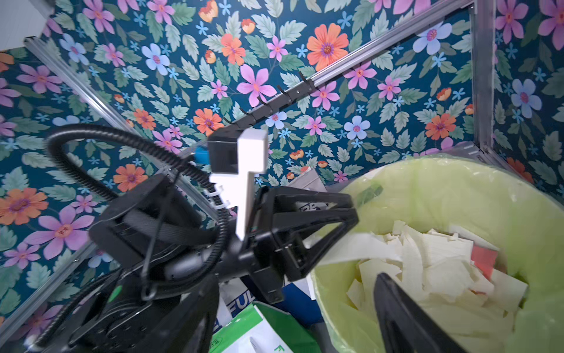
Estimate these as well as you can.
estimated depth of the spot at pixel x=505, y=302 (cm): 24.8
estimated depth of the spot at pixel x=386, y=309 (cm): 8.6
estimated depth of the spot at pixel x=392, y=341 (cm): 8.1
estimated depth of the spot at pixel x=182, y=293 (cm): 17.6
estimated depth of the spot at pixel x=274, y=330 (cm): 33.4
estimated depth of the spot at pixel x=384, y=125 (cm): 66.4
